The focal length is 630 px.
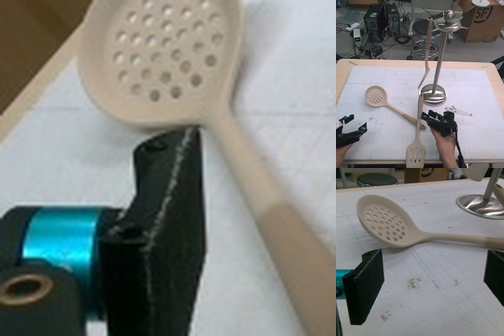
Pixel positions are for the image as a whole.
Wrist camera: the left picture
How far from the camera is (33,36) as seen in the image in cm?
192.0

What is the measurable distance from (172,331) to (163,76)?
283 millimetres

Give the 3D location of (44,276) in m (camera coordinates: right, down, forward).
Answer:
(-0.013, 0.012, 0.073)

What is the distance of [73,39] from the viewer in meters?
0.623

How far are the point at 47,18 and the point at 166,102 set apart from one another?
5.505ft

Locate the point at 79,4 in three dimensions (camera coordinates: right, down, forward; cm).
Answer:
(-26.2, -50.3, 198.3)

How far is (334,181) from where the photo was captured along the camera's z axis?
0.780 feet

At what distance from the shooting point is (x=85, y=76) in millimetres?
367

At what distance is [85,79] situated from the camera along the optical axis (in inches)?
14.41

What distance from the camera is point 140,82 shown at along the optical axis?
36.1cm

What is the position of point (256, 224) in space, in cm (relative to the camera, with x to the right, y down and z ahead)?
(3.3, 2.1, 22.9)

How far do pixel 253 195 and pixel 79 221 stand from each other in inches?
6.25

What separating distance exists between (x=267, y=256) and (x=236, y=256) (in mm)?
16

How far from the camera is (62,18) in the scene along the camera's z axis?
6.423ft

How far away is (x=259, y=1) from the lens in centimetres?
38.0

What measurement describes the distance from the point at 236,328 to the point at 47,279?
16.2cm

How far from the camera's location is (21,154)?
1.503ft

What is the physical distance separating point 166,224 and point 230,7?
0.913 feet
